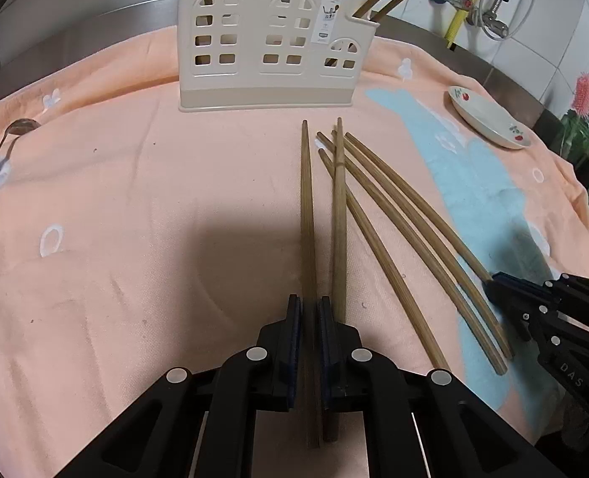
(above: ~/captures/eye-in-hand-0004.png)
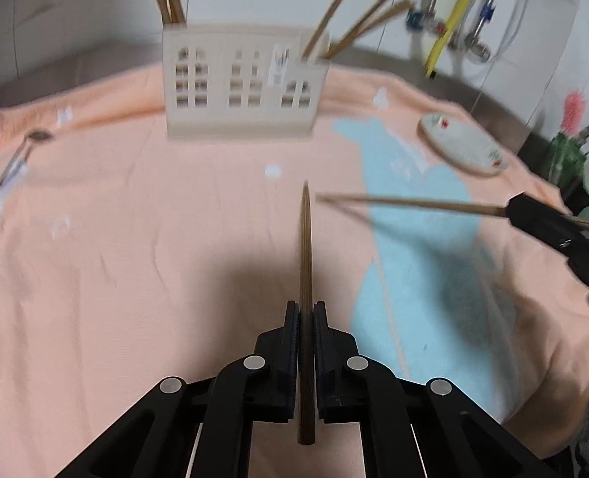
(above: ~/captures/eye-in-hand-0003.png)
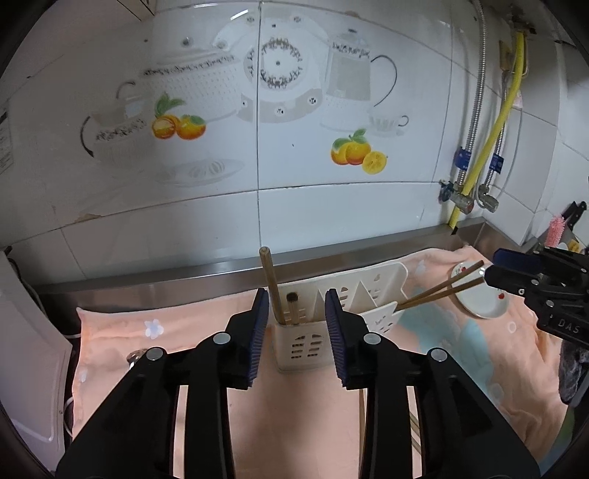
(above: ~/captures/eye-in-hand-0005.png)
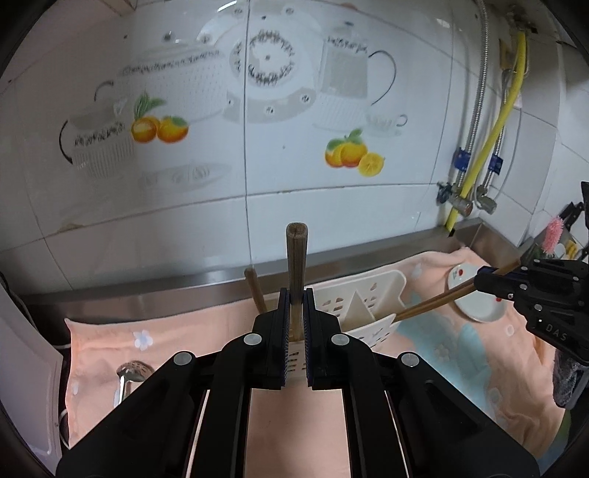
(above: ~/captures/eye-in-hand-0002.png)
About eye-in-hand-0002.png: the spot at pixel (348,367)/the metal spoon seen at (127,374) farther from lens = The metal spoon seen at (127,374).
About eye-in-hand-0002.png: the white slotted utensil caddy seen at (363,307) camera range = 292 mm.
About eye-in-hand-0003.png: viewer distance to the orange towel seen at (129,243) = 195 mm.
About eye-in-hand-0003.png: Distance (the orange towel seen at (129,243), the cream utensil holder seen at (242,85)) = 200 mm.
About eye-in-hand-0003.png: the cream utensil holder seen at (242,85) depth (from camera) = 260 mm.
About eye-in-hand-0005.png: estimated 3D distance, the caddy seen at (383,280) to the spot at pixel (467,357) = 258 mm.
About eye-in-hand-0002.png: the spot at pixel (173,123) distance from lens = 187 mm.
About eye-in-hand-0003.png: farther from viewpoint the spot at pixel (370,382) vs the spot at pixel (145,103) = The spot at pixel (145,103).
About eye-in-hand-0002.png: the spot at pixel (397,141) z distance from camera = 291 mm.
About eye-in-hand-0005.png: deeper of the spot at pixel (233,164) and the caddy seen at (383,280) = The caddy seen at (383,280).
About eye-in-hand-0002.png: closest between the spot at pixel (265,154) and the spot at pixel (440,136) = The spot at pixel (265,154).
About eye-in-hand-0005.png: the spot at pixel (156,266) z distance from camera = 302 mm.
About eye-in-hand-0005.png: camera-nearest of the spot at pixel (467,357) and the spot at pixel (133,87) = The spot at pixel (133,87).
